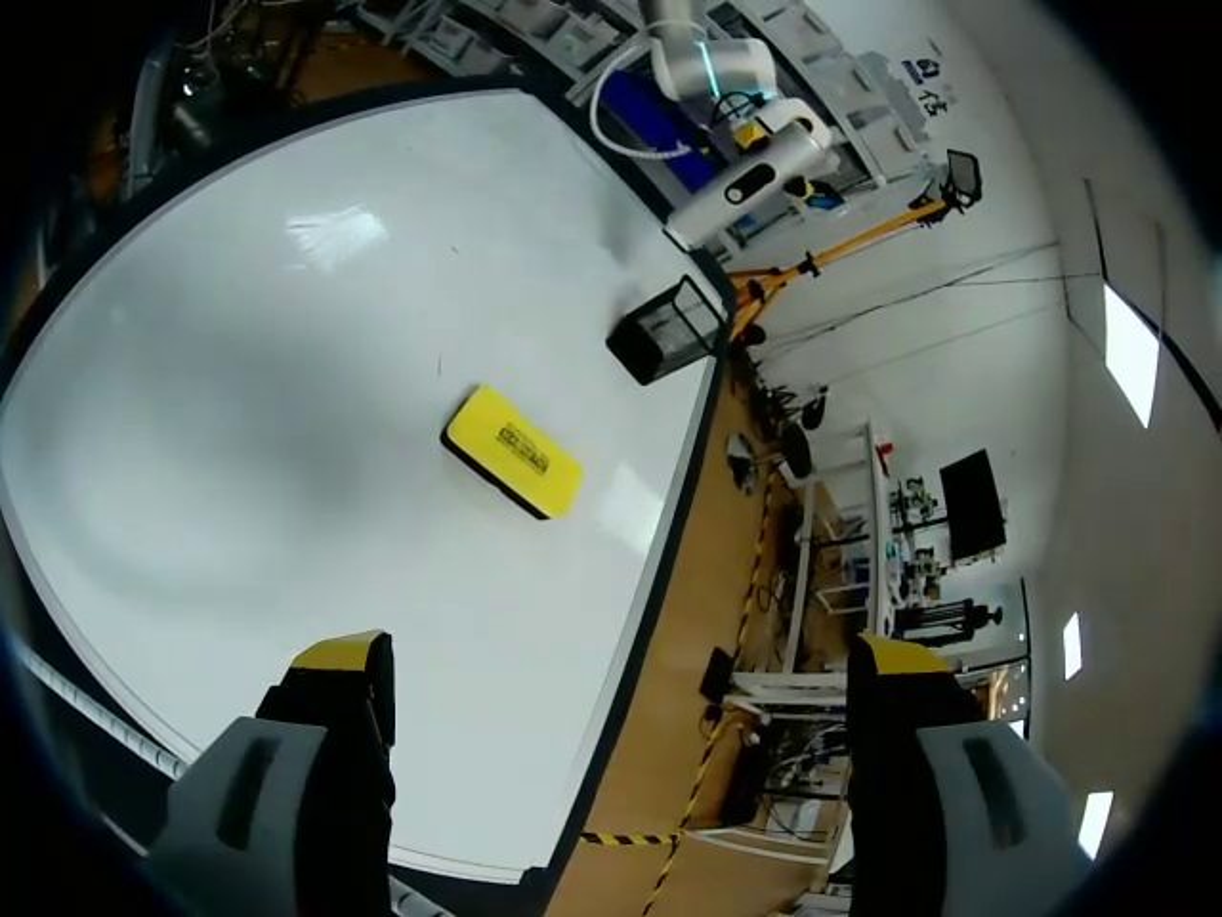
The longest side of the yellow eraser at column 506, row 449 is approximately 11.3 cm.
